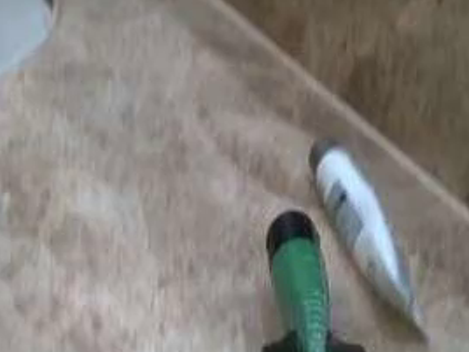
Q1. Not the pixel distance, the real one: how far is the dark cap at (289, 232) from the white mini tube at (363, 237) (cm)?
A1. 5.2 cm

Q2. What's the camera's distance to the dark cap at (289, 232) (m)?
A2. 0.253 m

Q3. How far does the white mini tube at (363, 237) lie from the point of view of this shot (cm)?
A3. 28.9 cm

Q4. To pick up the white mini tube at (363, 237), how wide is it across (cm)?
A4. 2.6 cm

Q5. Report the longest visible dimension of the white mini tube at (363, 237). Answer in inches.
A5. 4.1 in

